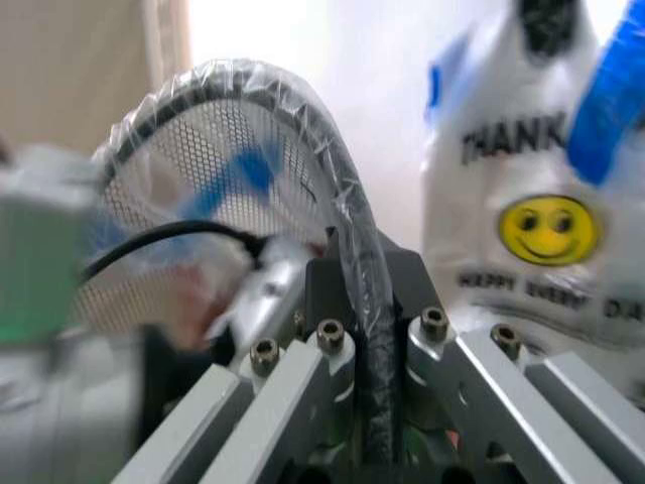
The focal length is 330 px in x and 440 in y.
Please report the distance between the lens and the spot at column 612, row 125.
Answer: Depth: 30.1 cm.
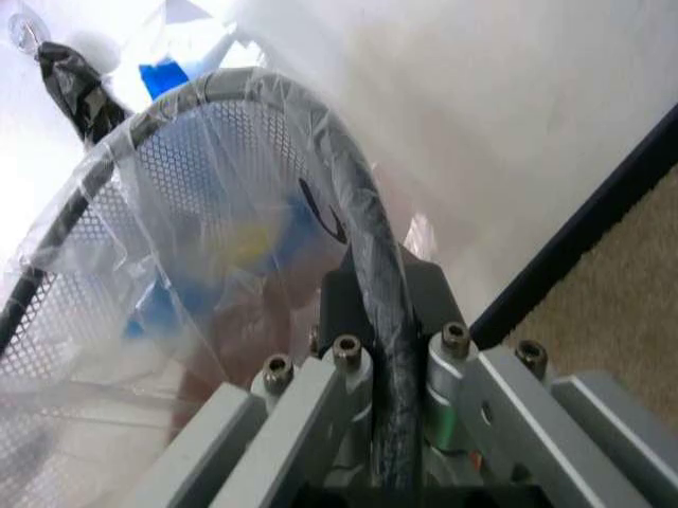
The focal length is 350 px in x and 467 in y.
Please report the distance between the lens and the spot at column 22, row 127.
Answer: Depth: 38.8 cm.
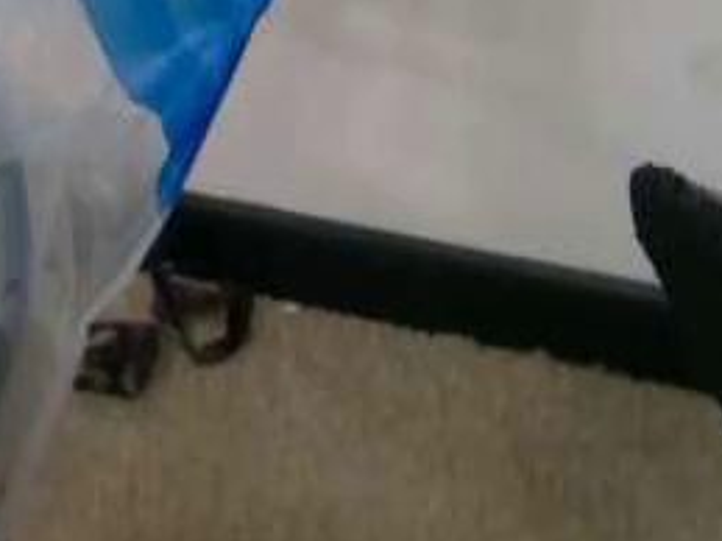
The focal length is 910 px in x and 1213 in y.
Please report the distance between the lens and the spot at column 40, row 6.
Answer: Depth: 21.2 cm.
